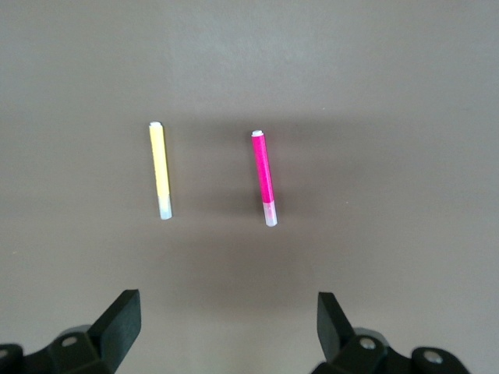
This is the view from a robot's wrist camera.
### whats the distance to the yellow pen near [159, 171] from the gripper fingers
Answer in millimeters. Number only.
272

